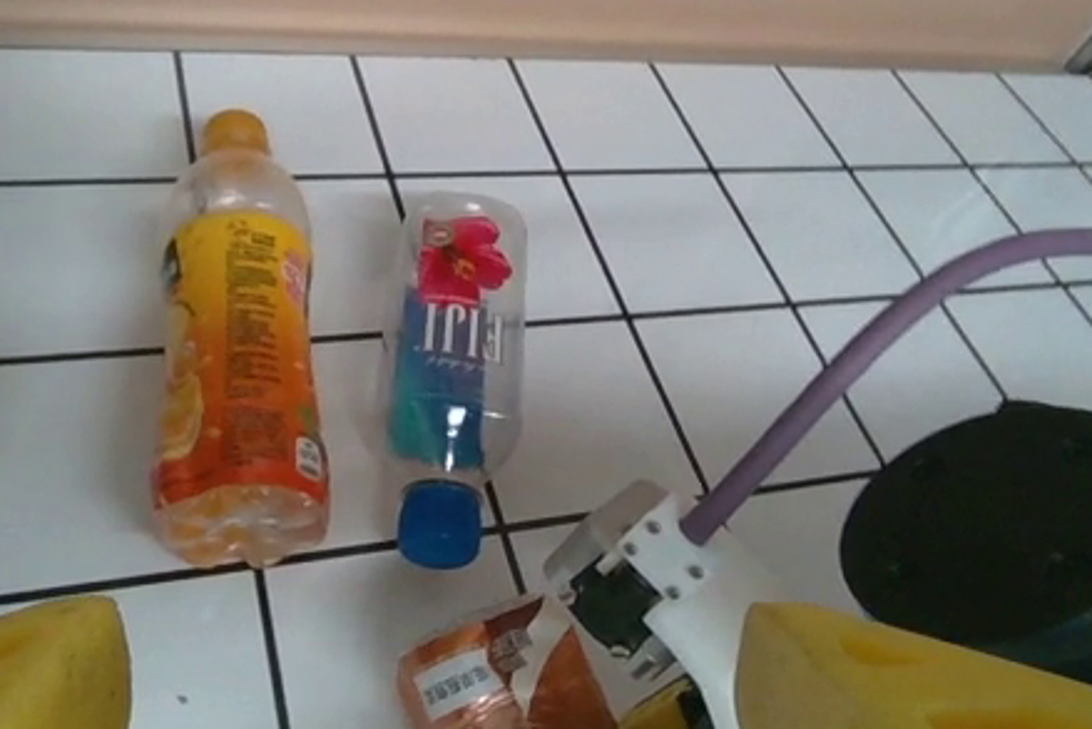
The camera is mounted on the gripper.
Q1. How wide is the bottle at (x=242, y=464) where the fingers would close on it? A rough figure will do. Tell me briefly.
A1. About 5 cm.

